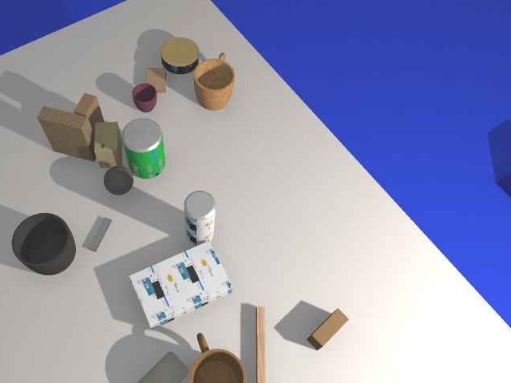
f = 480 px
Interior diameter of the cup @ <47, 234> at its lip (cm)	9
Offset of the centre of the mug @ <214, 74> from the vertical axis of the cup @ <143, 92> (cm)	15
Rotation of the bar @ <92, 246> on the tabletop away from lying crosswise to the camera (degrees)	71
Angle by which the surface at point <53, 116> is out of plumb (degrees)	90
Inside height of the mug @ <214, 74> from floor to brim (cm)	7
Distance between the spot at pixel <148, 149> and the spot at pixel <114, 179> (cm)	9
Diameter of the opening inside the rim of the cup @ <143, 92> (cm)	5
